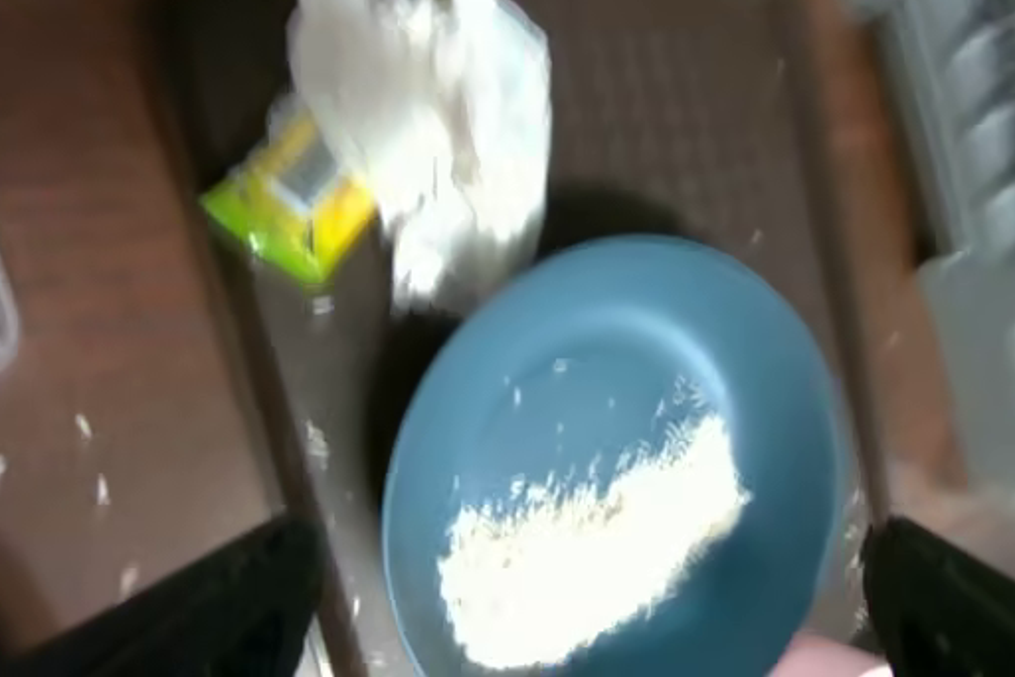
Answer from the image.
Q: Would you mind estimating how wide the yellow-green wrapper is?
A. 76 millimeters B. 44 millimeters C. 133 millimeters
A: B
